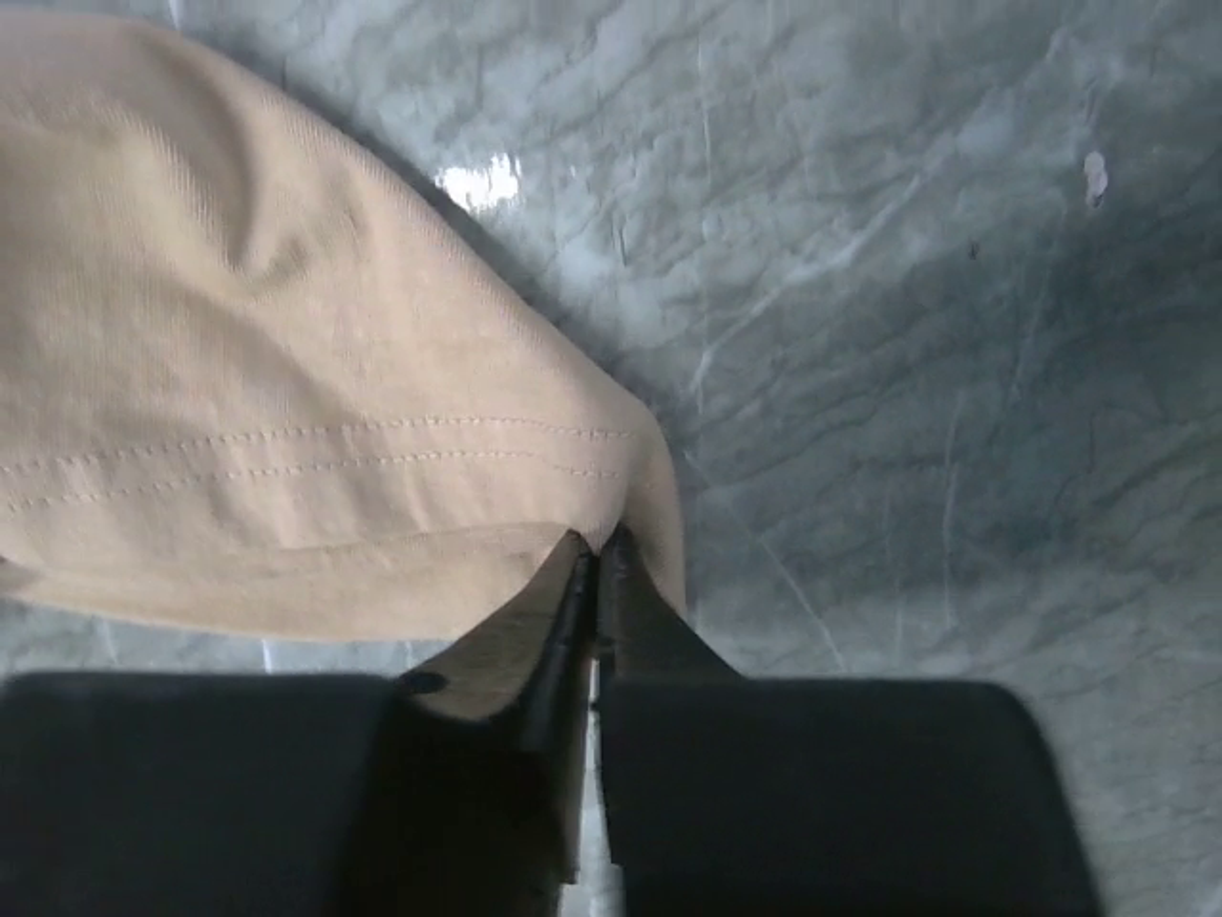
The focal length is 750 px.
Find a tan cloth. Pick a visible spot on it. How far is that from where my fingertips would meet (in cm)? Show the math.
Where the fingertips would meet: at (599, 548), depth ~ 14.9 cm
Tan cloth: at (287, 419), depth ~ 14.5 cm
Ahead = object depth - fingertip depth = 14.5 - 14.9 = -0.4 cm
Right of the fingertips ~ -6.1 cm
Down from the fingertips ~ -2.5 cm
Total distance = sqrt(ahead**2 + right**2 + down**2) = sqrt((-0.4)**2 + (-6.1)**2 + (-2.5)**2) = 6.6 cm
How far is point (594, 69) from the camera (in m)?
0.124
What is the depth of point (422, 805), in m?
0.040
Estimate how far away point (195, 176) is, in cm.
12.7
